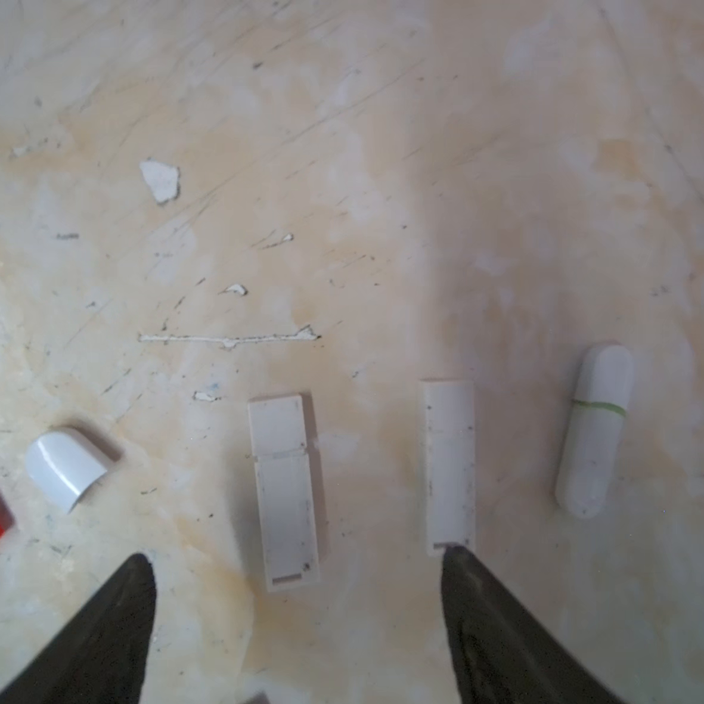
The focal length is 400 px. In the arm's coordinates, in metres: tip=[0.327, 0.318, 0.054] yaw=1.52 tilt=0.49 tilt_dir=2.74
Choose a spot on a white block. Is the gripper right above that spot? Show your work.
White block: pixel (276, 415)
Where the gripper would land: (276, 505)
Gap right in the picture ≈ 0.000 m
Gap up in the picture ≈ 0.029 m
Picture right, in the arm's axes = (cos(yaw), sin(yaw)) = (cos(1.52), sin(1.52)) = (0.051, 0.999)
Picture up, in the arm's axes = (-sin(yaw), cos(yaw)) = (-0.999, 0.051)
Move = gap right × picture right + gap up × picture up = 0.000 × (0.051, 0.999) + 0.029 × (-0.999, 0.051) = (-0.029, 0.001) m
Goal = tip + move = (0.327, 0.318) + (-0.029, 0.001) = (0.298, 0.319) m
Length of the move = √((-0.029)² + 0.001²) = 0.029 m
Lined up (within 0.02 m)? 0.029 ≥ 0.02, so no
